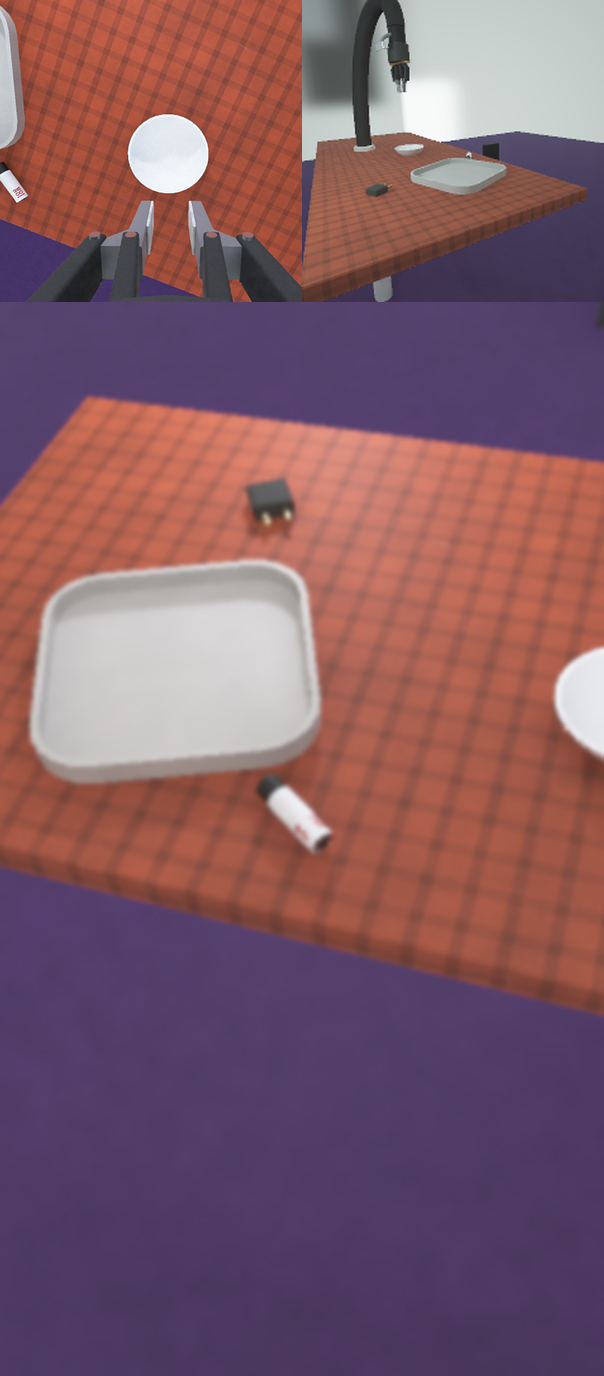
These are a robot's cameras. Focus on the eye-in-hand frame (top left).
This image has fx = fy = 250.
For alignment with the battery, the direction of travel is left.
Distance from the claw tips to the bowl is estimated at 23.5 cm.
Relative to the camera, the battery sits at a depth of 38.2 cm.
